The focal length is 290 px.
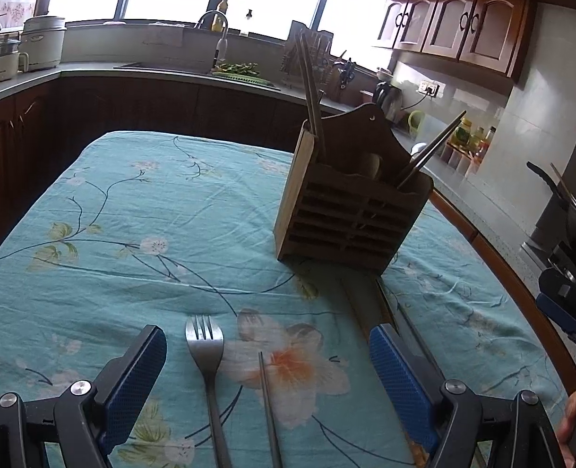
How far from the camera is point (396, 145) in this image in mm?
327

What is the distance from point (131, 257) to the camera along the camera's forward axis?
0.835 feet

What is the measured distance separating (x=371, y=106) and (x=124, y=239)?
0.310m

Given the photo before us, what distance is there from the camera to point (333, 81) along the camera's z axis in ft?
5.150

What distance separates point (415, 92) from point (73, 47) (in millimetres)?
2273

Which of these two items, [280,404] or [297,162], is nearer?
[280,404]

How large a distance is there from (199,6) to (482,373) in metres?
2.167

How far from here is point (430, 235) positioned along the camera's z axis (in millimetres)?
521

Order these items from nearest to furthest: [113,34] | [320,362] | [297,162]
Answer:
[320,362] < [297,162] < [113,34]

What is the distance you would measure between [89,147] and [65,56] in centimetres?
168.2

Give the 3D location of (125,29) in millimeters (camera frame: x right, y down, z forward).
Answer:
(-959, -1286, 1245)

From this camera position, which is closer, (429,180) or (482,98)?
(429,180)

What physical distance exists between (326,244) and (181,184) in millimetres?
222

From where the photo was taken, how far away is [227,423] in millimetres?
162

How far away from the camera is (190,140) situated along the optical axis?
0.541 metres

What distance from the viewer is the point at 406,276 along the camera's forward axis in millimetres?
376

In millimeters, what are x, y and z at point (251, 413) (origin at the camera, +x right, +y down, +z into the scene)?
(-24, 125, 174)

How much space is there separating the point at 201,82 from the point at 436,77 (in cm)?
138.0

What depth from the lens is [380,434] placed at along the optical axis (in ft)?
0.598

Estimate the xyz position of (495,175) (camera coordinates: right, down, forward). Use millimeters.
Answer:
(769, -224, 858)

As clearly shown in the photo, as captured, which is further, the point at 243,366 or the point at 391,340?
the point at 243,366

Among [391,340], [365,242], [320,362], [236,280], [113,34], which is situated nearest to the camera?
[391,340]

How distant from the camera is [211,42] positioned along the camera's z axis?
1417mm
